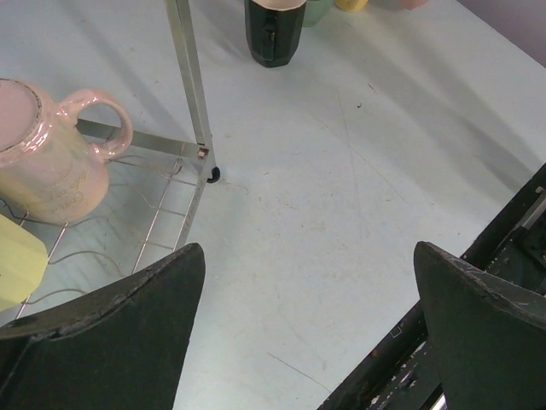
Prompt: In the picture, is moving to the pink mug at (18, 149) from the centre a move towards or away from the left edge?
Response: towards

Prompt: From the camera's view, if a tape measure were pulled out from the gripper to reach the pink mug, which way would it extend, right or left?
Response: left

